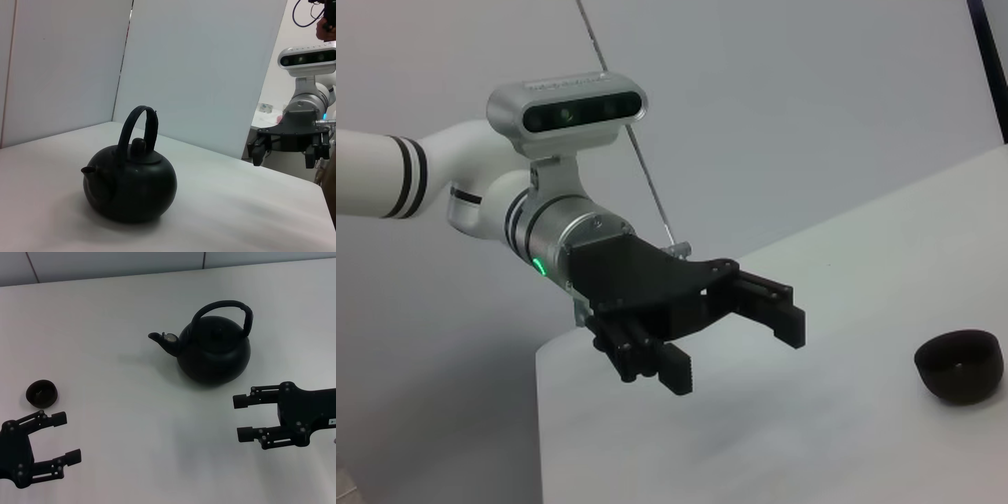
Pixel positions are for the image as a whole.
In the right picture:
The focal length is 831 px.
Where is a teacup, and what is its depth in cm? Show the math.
Location: (960, 367)
Opposite edges: (922, 381), (1002, 354)
Apparent size = sqrt((1002 - 922)**2 + (381 - 354)**2) = 84 px
Real size ~ 5.0 cm
Distance = focal length * real size / apparent size = 831 * 5.0 / 84 = 49.5 cm
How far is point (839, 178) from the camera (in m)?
0.937
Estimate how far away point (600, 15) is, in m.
0.834
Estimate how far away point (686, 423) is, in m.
0.616
